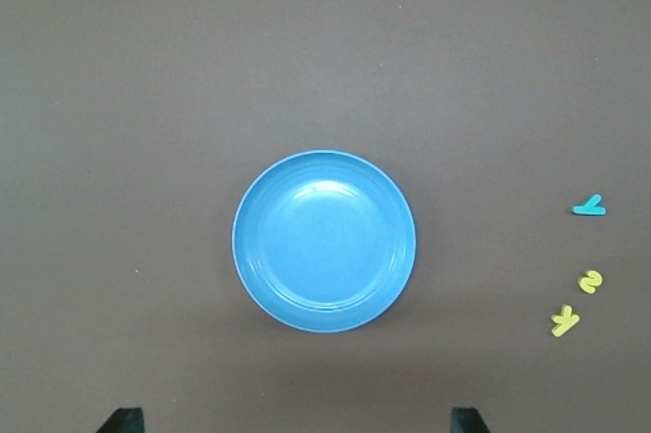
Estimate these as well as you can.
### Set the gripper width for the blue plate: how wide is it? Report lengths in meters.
0.197 m

